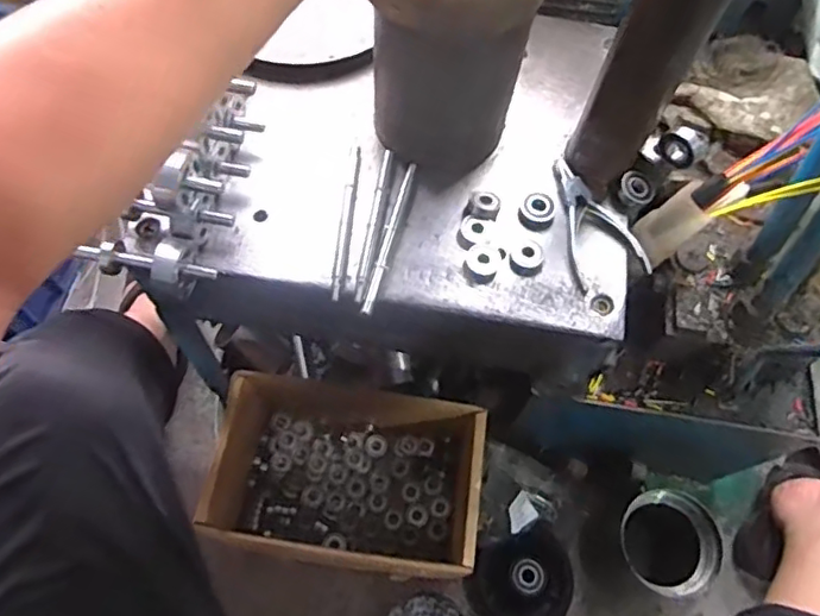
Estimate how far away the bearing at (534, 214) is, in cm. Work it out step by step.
Opposite edges: (536, 192), (536, 231)
Actual span parallel to the image plane ≈ 3.7 cm
Apparent span = 231 - 192 = 39 px
Focal length ≈ 660 px
Depth = focal length * actual span / apparent span = 660 * 3.7 / 39 = 62.6 cm
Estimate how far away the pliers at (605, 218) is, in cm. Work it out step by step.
Opposite edges: (553, 168), (590, 286)
Actual span parallel to the image plane ≈ 11.7 cm
Apparent span = sqrt((590 - 553)^2 + (286 - 168)^2) = 124 px
Depth = focal length * actual span / apparent span = 660 * 11.7 / 124 = 62.3 cm
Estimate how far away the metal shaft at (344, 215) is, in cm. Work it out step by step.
Opposite edges: (355, 147), (336, 301)
Actual span parallel to the image plane ≈ 14.4 cm
Apparent span = sqrt((355 - 336)^2 + (301 - 147)^2) = 155 px
Depth = focal length * actual span / apparent span = 660 * 14.4 / 155 = 61.3 cm
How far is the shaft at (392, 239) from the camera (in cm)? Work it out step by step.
Opposite edges: (414, 165), (363, 314)
Actual span parallel to the image plane ≈ 14.5 cm
Apparent span = sqrt((414 - 363)^2 + (314 - 165)^2) = 157 px
Depth = focal length * actual span / apparent span = 660 * 14.5 / 157 = 61.0 cm
